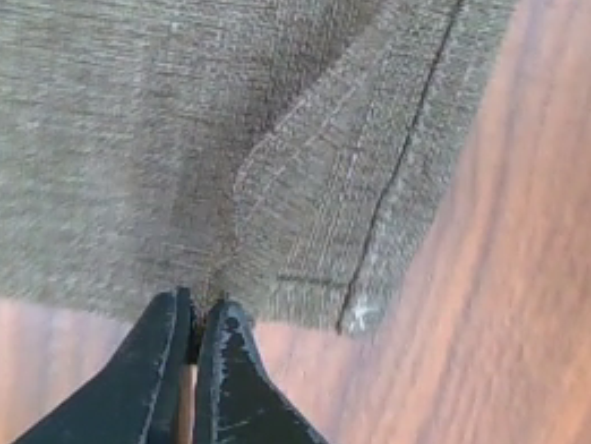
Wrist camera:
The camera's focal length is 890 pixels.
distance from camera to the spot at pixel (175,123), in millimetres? 166 mm, roughly.
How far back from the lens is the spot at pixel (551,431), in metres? About 0.21 m.
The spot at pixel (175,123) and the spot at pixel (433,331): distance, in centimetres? I'd say 7 cm.
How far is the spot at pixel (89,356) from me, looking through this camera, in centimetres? That's 19 cm.
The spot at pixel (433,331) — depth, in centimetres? Depth: 19 cm.
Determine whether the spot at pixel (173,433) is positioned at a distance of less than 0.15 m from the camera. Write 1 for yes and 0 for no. 1
